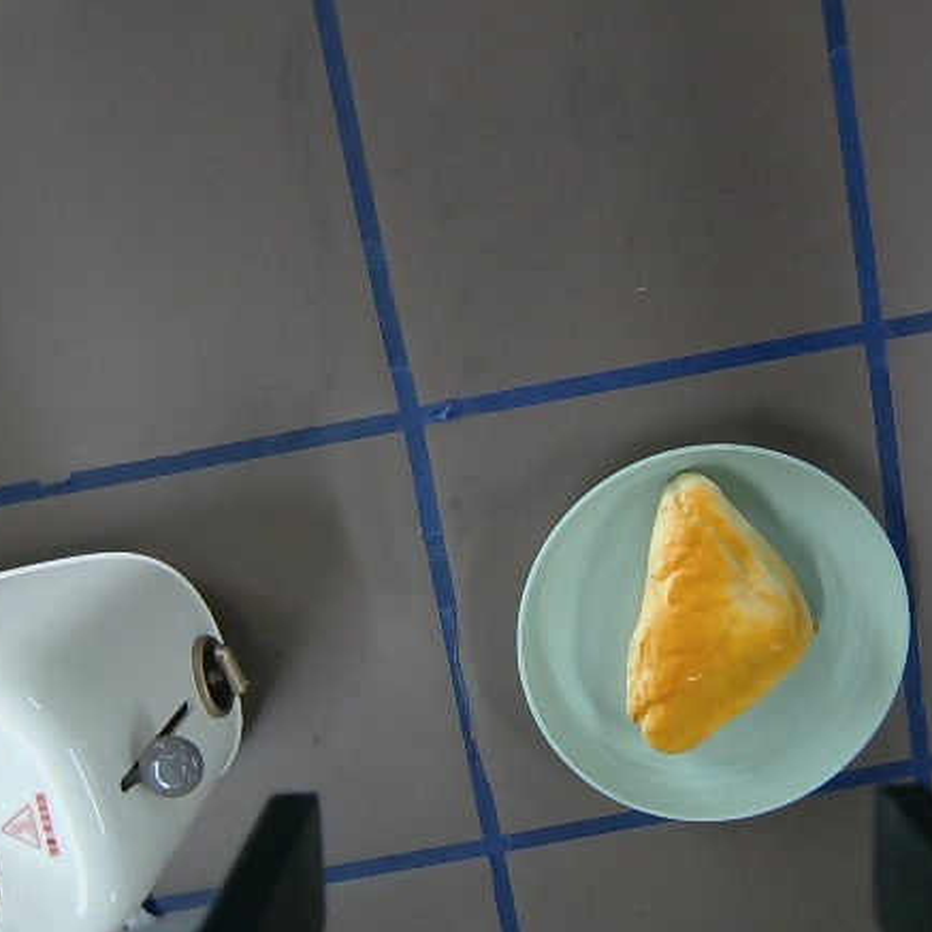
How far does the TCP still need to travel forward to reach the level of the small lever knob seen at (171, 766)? 21.2 centimetres or so.
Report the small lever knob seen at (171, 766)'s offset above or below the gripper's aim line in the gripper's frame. Shift 8.5 centimetres down.
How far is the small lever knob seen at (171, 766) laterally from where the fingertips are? Estimate: 14.6 centimetres to the left.
